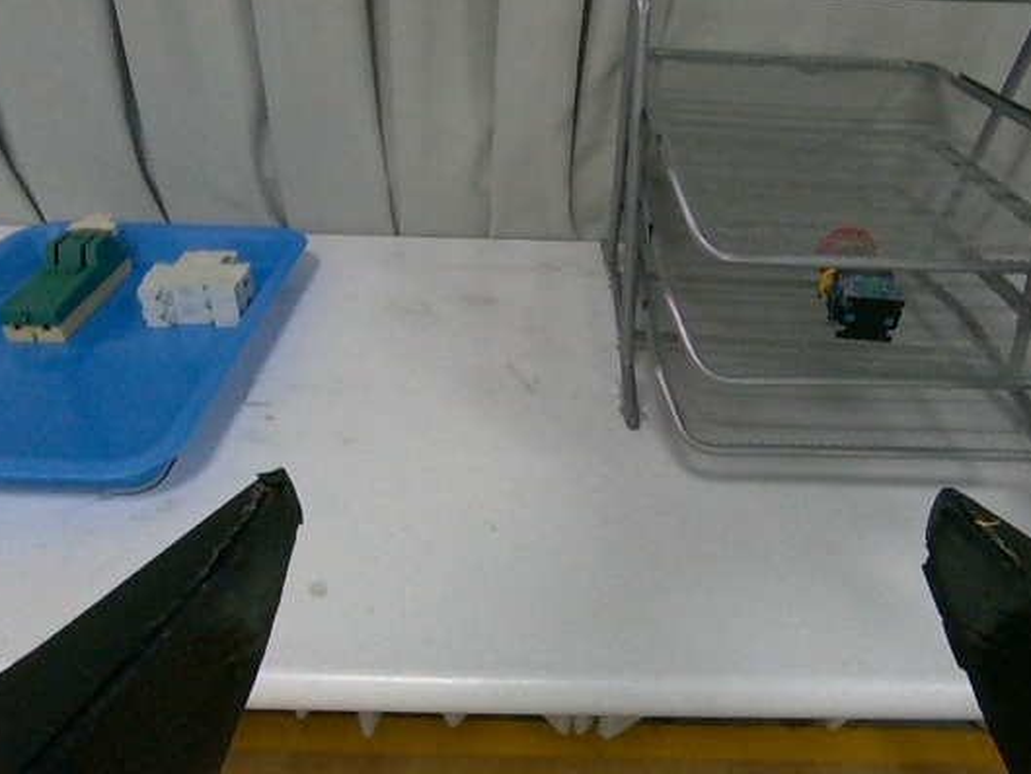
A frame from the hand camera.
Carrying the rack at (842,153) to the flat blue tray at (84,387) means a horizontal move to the left in the frame.
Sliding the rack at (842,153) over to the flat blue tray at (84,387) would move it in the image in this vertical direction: down.
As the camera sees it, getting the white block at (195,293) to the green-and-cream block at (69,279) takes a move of 112 mm to the left, 12 mm up and 26 mm forward.
